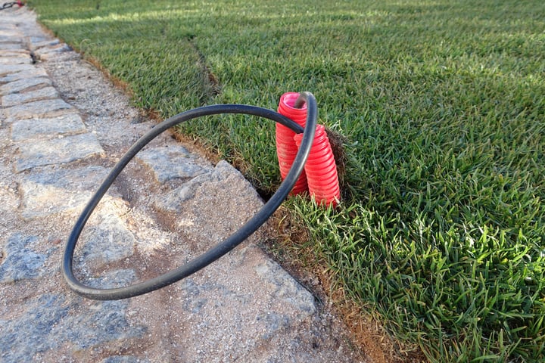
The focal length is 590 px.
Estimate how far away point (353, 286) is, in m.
0.858
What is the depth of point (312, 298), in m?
0.885
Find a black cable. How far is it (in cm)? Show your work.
Position in the image: (219, 246)
Endpoints: (71, 287), (316, 110)
Apparent span = sqrt((316 - 71)^2 + (287 - 110)^2) = 302 px
Physical span ≈ 40.0 cm
Depth = focal length * physical span / apparent span = 590 * 40.0 / 302 = 78.1 cm
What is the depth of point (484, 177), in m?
1.015
